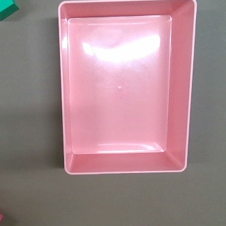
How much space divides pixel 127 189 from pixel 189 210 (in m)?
0.17

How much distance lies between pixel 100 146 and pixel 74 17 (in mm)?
284

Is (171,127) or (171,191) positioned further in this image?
(171,191)

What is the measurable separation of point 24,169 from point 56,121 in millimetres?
142

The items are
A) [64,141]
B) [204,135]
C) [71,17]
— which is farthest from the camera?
[204,135]

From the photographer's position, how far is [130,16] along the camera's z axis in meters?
0.58

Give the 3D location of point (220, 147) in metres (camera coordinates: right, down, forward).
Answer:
(0.245, 0.081, 0.657)

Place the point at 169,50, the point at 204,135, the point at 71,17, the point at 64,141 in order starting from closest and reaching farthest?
the point at 64,141, the point at 71,17, the point at 169,50, the point at 204,135

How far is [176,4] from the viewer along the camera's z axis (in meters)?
0.53

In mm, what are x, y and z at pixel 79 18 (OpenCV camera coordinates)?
(-72, -196, 571)

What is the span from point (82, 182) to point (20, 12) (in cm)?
40.2

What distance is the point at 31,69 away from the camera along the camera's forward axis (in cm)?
57.8

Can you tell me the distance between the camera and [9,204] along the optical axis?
622 millimetres

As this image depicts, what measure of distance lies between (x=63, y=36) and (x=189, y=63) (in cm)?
23.9

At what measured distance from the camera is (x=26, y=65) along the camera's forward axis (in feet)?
1.89

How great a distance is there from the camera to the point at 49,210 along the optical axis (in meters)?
0.64

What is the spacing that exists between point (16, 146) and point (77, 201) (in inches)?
7.83

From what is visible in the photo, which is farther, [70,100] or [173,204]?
[173,204]

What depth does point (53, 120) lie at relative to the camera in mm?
602

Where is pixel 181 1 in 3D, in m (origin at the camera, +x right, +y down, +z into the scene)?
(0.119, -0.196, 0.512)

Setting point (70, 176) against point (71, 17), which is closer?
point (71, 17)

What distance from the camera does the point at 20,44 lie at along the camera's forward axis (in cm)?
56.7

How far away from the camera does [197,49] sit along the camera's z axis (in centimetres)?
61.3
